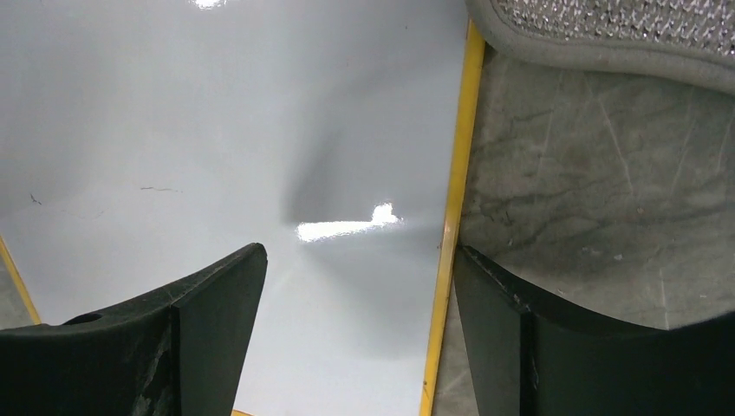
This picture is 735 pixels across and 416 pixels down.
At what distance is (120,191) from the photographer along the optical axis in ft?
0.634

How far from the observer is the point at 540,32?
0.365 ft

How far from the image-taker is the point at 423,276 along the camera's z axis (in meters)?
0.162

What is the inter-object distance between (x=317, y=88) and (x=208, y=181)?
0.238 feet

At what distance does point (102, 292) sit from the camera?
235 millimetres

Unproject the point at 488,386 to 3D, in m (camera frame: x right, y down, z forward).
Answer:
(0.031, 0.049, 0.102)

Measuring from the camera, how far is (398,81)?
0.131m

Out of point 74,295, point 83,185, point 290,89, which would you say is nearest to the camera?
point 290,89

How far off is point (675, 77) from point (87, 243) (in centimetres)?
28.2

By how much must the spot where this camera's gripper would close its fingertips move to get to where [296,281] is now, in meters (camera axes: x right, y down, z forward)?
(-0.032, 0.018, 0.034)

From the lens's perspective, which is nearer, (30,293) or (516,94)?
(516,94)

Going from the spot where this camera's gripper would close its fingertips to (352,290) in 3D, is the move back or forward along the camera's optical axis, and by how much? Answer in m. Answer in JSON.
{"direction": "forward", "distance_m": 0.026}

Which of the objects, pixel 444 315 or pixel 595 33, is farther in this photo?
pixel 444 315

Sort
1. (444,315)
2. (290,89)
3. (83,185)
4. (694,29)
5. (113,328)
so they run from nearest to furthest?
(113,328), (694,29), (290,89), (444,315), (83,185)

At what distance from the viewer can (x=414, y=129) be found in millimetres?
137

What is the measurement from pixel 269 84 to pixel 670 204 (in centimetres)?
14.8

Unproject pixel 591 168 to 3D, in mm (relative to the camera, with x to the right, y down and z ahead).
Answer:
(73, -13, 126)

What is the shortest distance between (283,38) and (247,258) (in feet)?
0.262

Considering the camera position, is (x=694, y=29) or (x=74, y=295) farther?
(x=74, y=295)

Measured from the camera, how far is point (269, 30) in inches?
5.38

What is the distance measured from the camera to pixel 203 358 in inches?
3.72

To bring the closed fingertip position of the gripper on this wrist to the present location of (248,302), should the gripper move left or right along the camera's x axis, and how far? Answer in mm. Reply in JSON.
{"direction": "left", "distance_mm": 37}

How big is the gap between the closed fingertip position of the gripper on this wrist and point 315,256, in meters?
0.033

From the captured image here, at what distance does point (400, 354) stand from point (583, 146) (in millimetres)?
124

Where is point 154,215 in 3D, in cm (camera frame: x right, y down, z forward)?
(-11.3, 0.5, 19.2)

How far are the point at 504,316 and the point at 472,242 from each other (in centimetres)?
6.1

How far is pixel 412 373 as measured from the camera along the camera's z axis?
0.611 ft
